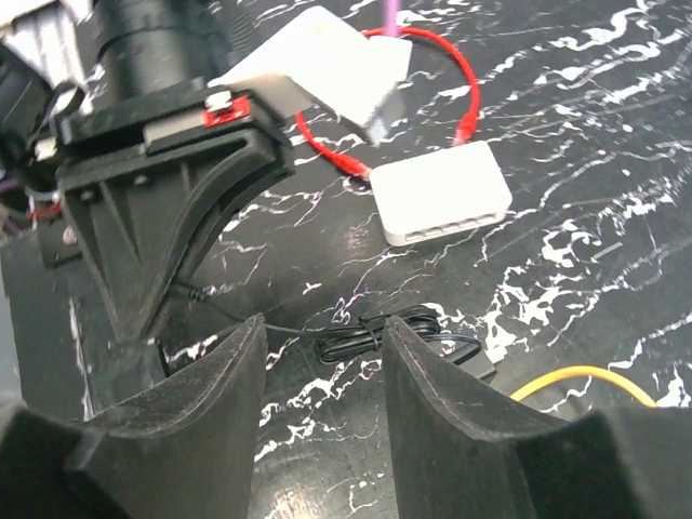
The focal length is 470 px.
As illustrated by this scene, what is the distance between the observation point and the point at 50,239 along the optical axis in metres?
0.440

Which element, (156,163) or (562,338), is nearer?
(156,163)

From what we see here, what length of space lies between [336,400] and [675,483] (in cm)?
32.7

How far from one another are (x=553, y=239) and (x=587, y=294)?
51 mm

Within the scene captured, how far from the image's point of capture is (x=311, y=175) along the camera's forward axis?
441 millimetres

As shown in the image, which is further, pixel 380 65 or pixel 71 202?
pixel 71 202

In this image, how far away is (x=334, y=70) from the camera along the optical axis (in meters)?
0.188

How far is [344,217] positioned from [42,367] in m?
0.287

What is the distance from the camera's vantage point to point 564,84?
45.3 cm

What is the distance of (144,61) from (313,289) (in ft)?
0.736

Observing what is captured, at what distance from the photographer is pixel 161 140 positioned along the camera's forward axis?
0.644 ft

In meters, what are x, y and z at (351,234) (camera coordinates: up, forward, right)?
(0.022, 0.407, 0.005)

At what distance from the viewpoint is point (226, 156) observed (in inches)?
7.99

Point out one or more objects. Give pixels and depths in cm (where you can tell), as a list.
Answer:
- red wire (474,97)
- white box (441,193): 38.8 cm

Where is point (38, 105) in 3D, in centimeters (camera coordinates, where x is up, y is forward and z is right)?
(12.9, 38.2, -25.9)

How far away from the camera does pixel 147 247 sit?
21.9 cm

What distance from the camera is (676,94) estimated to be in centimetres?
43.2
